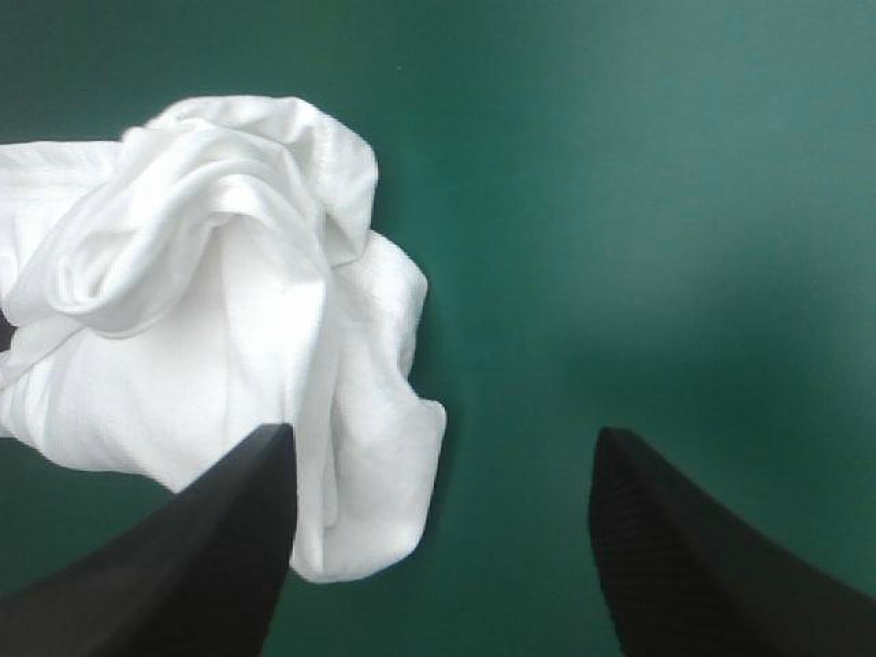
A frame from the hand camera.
Only counting the approach direction, the T-shirt at (x=207, y=275) is forward of the fingertip plane by 8.2 centimeters.
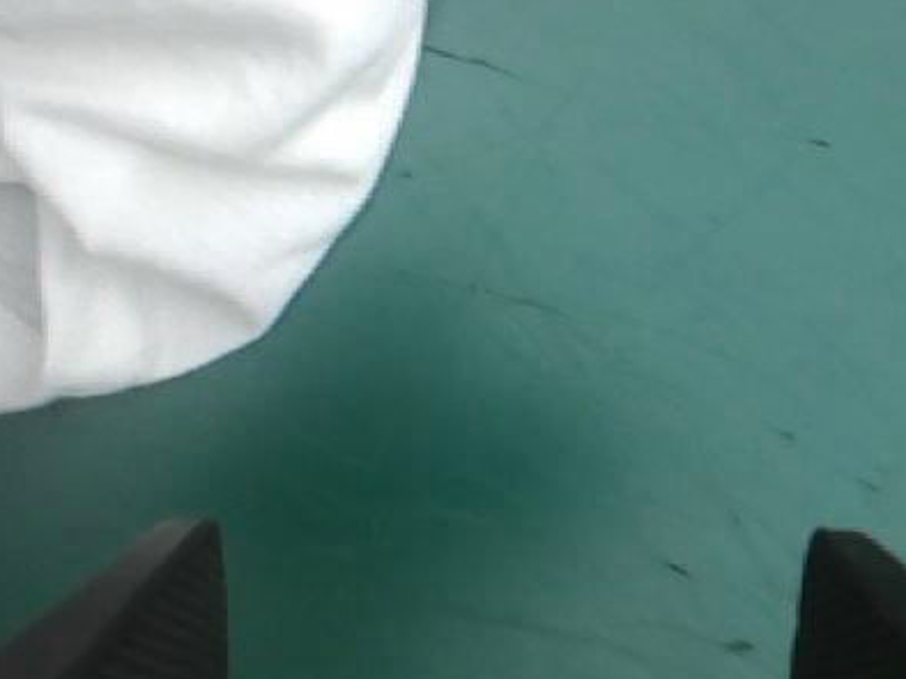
Only counting the approach direction, the T-shirt at (x=113, y=63) is forward of the fingertip plane by 7.5 centimeters.
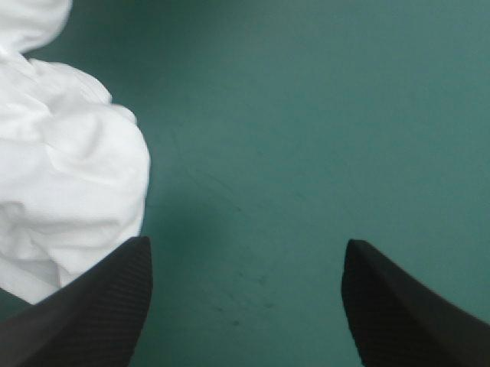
Only counting the approach direction, the T-shirt at (x=62, y=169) is forward of the fingertip plane by 14.3 centimeters.
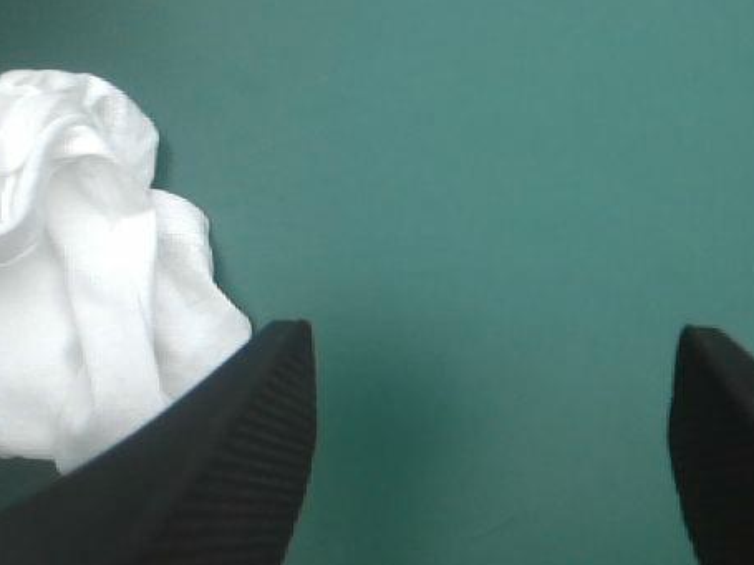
Only counting the approach direction, the T-shirt at (x=58, y=270) is forward of the fingertip plane by 17.3 centimeters.
